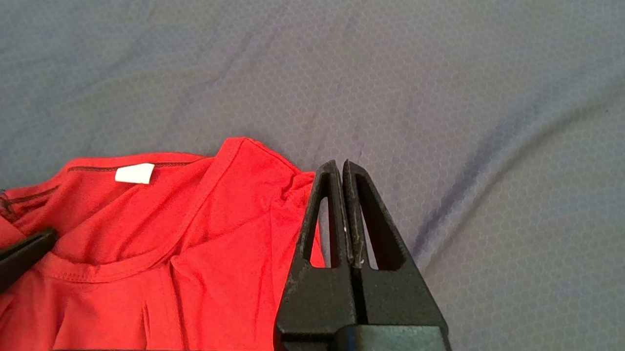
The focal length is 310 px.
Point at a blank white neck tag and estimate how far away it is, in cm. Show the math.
Position in the image: (135, 173)
Endpoints: (116, 171), (150, 174)
Size in the image = sqrt((150 - 116)^2 + (174 - 171)^2) = 34 px
True size ≈ 2.8 cm
Depth = focal length * true size / size in the image = 310 * 2.8 / 34 = 25.5 cm
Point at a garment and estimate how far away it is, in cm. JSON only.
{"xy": [159, 277], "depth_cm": 22.1}
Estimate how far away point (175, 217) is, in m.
0.239
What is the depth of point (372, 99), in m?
0.265
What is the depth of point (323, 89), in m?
0.270
